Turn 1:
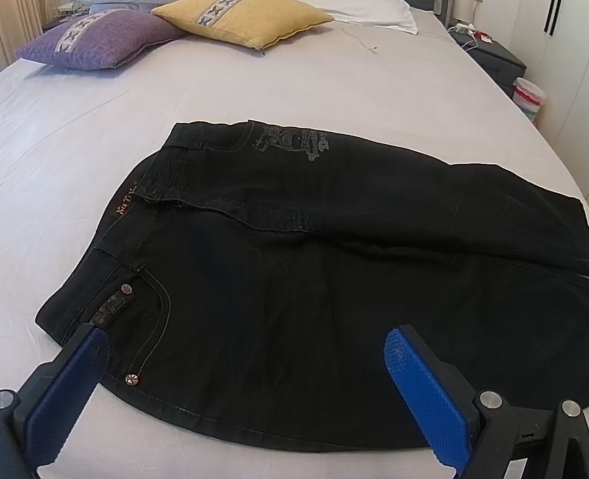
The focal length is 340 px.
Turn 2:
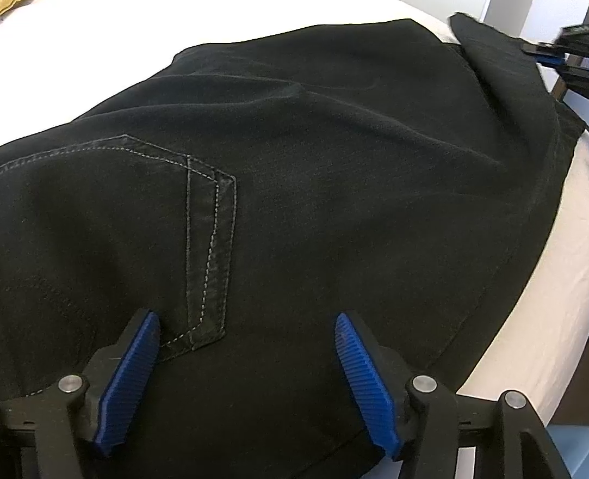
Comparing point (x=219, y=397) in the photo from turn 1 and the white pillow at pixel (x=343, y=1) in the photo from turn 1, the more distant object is the white pillow at pixel (x=343, y=1) in the photo from turn 1.
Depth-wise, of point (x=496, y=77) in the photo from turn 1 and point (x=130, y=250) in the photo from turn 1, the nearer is point (x=130, y=250) in the photo from turn 1.
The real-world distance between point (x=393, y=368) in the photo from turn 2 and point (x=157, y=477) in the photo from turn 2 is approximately 7.9 centimetres.
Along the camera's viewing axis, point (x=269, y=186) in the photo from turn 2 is 15.6 centimetres out.
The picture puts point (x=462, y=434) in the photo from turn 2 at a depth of 6.3 centimetres.
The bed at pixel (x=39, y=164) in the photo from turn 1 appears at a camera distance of 41.7 centimetres.
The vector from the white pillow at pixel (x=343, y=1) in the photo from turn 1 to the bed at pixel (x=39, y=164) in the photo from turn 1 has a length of 127.6 centimetres.
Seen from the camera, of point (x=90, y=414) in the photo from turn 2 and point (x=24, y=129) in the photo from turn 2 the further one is point (x=24, y=129) in the photo from turn 2.
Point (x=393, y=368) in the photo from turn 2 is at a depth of 8.4 centimetres.
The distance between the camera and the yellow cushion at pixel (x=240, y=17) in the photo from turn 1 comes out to 70.4 centimetres.
